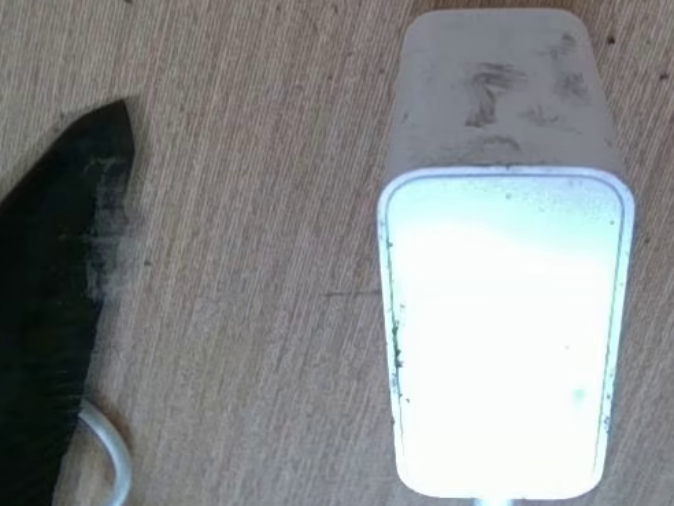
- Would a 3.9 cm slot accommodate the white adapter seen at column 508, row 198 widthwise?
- yes
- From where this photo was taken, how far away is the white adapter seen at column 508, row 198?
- about 9.3 cm
